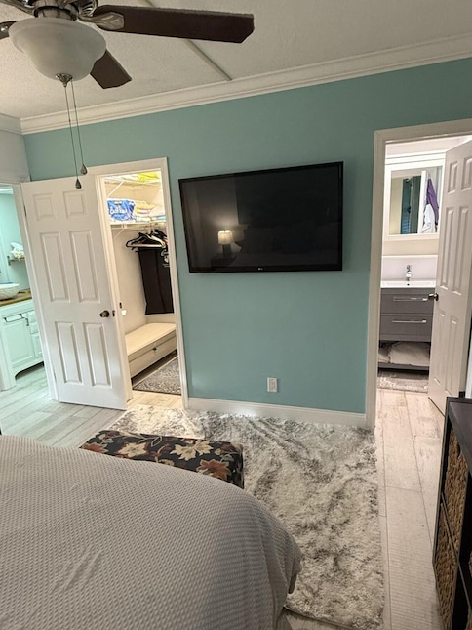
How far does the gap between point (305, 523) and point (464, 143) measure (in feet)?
8.95

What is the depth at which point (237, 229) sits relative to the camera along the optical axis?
282 centimetres

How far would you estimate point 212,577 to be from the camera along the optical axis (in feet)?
2.94

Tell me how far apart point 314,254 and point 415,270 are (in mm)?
2190

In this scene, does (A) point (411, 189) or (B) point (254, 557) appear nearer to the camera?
(B) point (254, 557)

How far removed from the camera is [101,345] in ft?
11.2

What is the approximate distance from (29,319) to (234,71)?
139 inches

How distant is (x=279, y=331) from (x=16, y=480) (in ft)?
6.91

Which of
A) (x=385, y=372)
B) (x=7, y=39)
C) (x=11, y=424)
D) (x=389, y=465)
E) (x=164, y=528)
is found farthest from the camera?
(x=385, y=372)

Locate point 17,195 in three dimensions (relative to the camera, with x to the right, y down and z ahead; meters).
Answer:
(-1.95, -1.05, 3.35)

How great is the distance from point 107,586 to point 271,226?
2.34 meters

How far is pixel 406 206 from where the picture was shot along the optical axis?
4.31 m

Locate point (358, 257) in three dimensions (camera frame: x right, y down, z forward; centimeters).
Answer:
(85, -40, 267)

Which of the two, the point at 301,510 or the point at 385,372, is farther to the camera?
the point at 385,372

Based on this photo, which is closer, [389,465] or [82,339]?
[389,465]

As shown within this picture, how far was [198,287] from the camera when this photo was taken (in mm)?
3110

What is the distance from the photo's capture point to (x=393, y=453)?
2.61 meters

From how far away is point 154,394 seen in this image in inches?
147

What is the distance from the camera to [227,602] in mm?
889

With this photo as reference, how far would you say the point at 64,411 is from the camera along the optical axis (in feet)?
11.5

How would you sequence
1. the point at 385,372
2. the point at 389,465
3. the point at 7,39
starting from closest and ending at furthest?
1. the point at 7,39
2. the point at 389,465
3. the point at 385,372

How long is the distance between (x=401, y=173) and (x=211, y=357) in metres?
2.96

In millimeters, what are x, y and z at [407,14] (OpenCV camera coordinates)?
(842, -1479, 1919)
